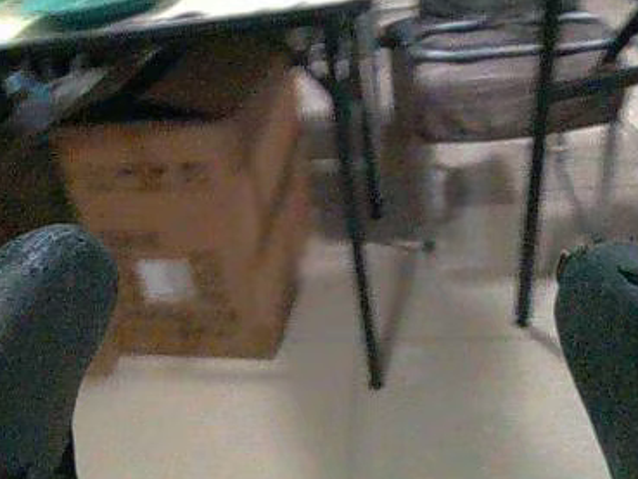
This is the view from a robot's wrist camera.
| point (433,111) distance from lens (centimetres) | 135.1 |
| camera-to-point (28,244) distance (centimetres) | 8.6 |
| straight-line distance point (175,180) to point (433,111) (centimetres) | 51.8 |
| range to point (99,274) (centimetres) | 9.8 |
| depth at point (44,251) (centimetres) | 8.5 |
